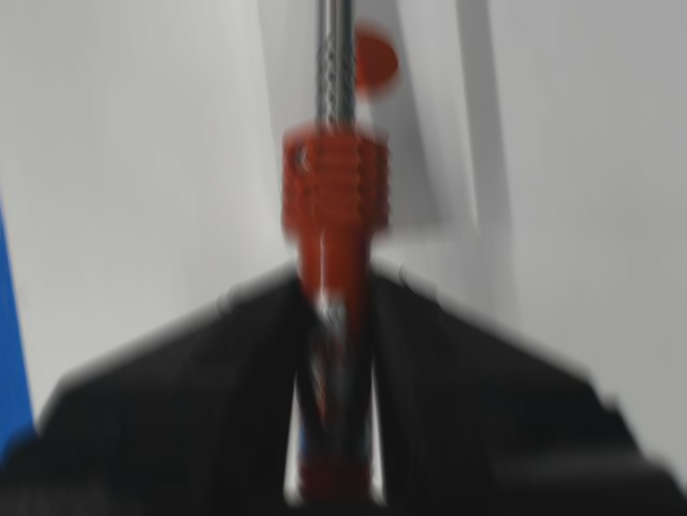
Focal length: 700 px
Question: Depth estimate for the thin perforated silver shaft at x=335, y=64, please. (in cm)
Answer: ~15.8 centimeters

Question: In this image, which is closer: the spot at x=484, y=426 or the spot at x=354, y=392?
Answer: The spot at x=484, y=426

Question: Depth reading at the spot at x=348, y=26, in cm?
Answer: ~16.0 centimeters

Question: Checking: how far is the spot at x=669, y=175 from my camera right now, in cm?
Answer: ~21.7 centimeters

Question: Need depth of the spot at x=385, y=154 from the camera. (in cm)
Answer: ~15.8 centimeters

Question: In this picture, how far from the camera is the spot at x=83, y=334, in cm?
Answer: ~21.3 centimeters

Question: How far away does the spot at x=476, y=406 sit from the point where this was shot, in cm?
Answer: ~7.6 centimeters

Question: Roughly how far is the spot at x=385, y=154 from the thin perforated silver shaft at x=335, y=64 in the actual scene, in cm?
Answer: ~2.3 centimeters

